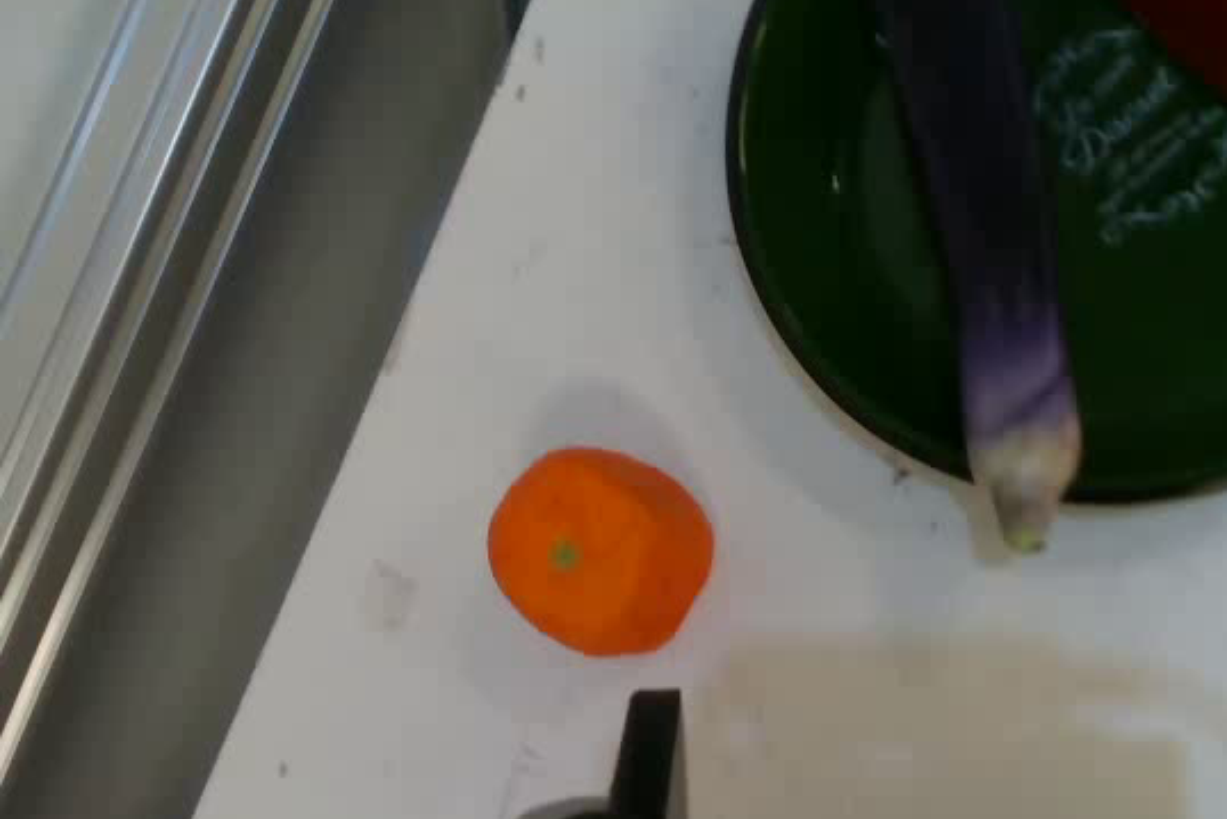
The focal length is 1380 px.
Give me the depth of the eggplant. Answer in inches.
15.6
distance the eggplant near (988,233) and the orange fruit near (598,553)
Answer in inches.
5.7
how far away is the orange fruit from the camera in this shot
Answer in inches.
15.6
